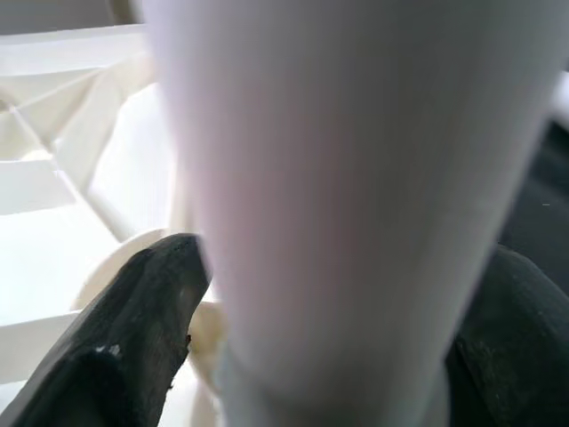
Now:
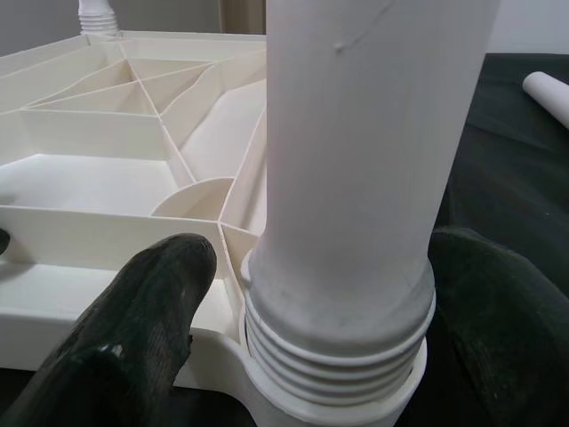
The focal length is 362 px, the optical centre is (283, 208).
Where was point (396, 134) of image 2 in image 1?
out of view
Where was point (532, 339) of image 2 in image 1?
on the gripper
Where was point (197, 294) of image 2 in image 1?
on the gripper
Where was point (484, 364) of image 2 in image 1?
on the gripper
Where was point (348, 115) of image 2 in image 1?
out of view
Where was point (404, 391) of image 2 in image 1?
out of view
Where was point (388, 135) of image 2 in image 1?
out of view
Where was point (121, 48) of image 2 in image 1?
out of view
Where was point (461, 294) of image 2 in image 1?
on the gripper
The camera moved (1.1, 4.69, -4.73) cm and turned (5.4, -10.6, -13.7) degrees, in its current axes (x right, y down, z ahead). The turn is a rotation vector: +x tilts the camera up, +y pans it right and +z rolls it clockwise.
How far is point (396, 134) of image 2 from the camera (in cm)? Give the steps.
Match in image 1: out of view, so can't triangulate
Depth ≈ 5.3 cm
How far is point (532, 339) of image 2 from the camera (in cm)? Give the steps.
Match in image 1: it moves with the camera, so can't triangulate
Depth ≈ 6.1 cm
